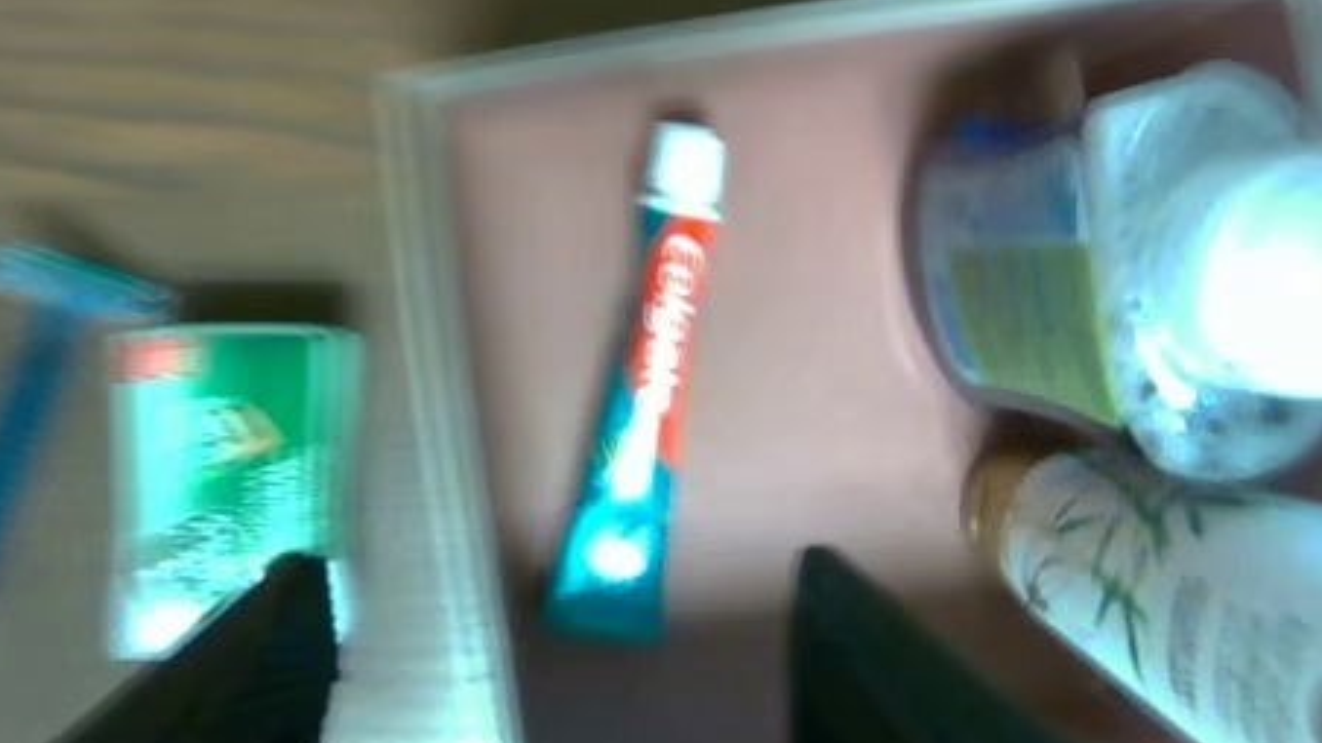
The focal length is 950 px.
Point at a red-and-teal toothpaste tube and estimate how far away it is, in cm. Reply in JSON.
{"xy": [603, 606], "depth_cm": 27.3}
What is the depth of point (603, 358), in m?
0.28
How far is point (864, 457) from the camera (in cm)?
27.7
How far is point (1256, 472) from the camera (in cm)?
17.7
